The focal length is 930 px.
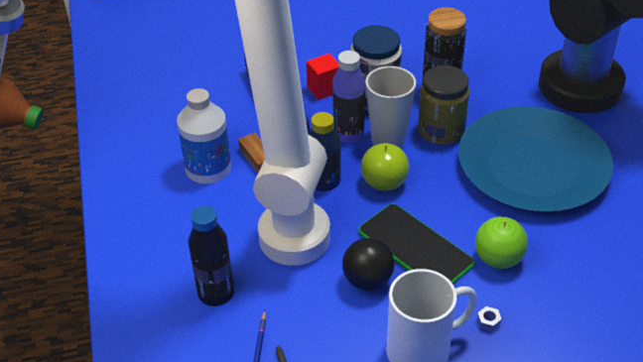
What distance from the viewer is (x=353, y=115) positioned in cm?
135.9

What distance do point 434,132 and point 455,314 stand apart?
0.32 metres

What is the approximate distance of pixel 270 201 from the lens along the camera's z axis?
1.16 meters

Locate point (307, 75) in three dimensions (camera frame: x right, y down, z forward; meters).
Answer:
(-0.022, -0.165, 1.470)

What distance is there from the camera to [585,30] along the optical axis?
1.33m

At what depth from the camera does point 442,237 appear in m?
1.25

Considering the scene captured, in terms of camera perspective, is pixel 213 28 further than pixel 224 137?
Yes

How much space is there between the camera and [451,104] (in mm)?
1328

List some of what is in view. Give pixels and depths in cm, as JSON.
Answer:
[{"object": "bottle", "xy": [210, 258], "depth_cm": 111.7}, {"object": "jar", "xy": [445, 39], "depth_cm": 136.8}, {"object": "cup", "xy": [390, 108], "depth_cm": 131.0}]

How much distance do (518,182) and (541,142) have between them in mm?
97

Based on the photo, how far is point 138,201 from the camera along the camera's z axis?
131.6 centimetres

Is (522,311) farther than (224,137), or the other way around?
(224,137)

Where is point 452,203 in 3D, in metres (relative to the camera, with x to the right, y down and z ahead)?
(0.184, 0.032, 1.301)

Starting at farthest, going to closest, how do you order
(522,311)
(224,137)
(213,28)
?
(213,28)
(224,137)
(522,311)

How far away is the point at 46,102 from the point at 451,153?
154.1 cm

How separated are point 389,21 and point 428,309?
0.66m

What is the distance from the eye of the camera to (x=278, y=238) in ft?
3.98

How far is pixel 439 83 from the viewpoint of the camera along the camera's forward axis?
1.33 meters
